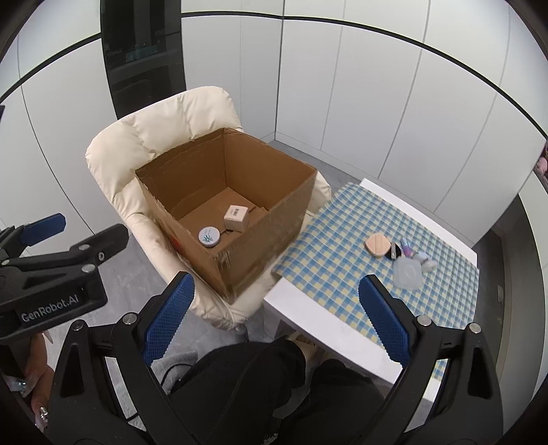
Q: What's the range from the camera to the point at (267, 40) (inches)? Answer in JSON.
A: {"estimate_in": 39.8}
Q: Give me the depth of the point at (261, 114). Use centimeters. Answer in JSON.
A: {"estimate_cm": 142.6}
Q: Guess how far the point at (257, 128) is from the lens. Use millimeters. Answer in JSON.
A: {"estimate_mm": 1479}
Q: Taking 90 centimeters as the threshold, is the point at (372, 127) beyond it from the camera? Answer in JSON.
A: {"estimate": true}
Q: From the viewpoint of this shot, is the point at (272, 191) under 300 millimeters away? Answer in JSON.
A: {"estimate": false}
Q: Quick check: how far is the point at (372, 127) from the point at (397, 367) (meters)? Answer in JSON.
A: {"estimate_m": 1.252}
